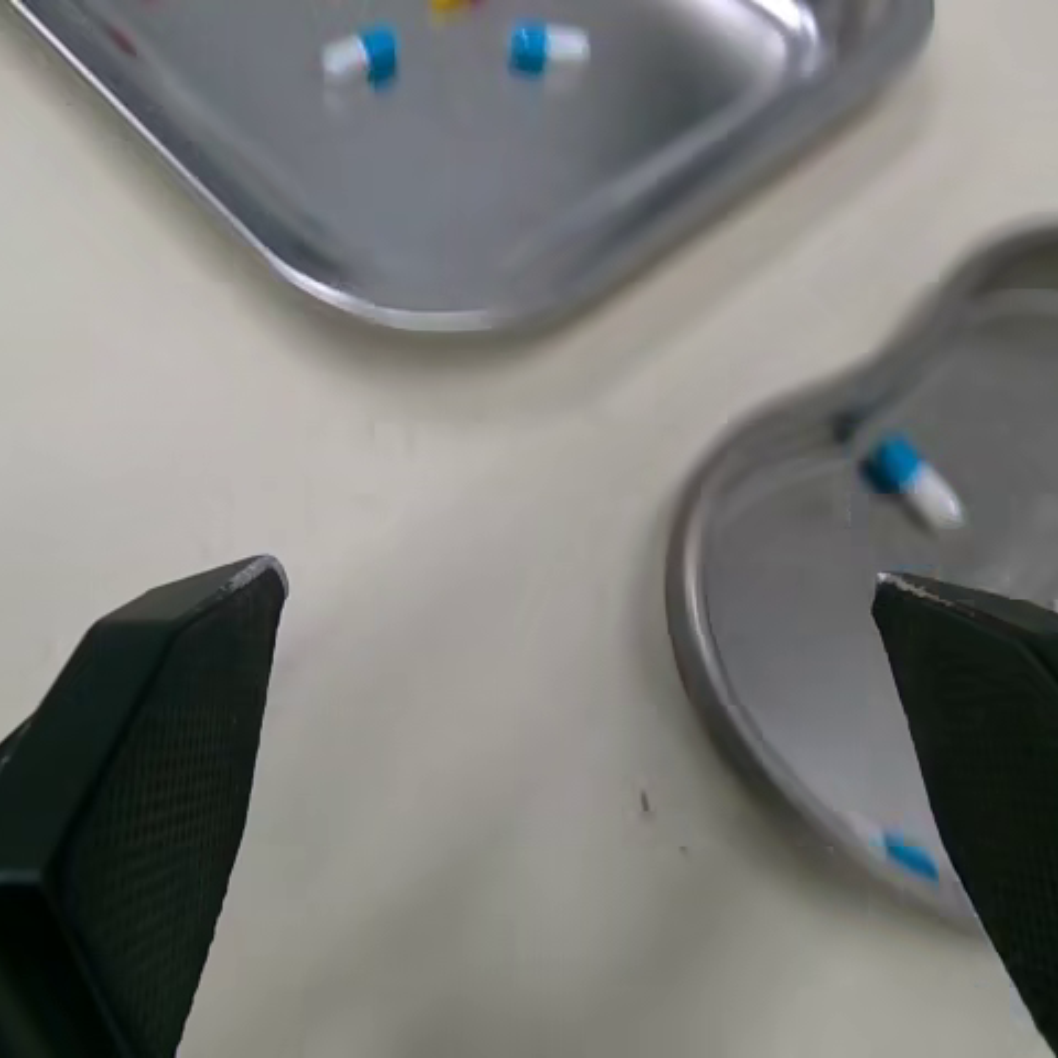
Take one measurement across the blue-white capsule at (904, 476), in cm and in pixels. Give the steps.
Actual span: about 2.4 cm
Endpoints: (876, 448), (955, 528)
Span in the image = sqrt((955 - 876)^2 + (528 - 448)^2) = 112 px
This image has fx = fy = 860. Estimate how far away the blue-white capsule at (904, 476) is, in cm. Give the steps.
Depth = focal length * actual span / span in the image = 860 * 2.4 / 112 = 18.4 cm
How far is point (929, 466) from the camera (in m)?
0.182
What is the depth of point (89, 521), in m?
0.169
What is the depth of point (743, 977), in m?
0.141
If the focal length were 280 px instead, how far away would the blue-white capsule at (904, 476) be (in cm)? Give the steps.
Depth = focal length * actual span / span in the image = 280 * 2.4 / 112 = 6.0 cm
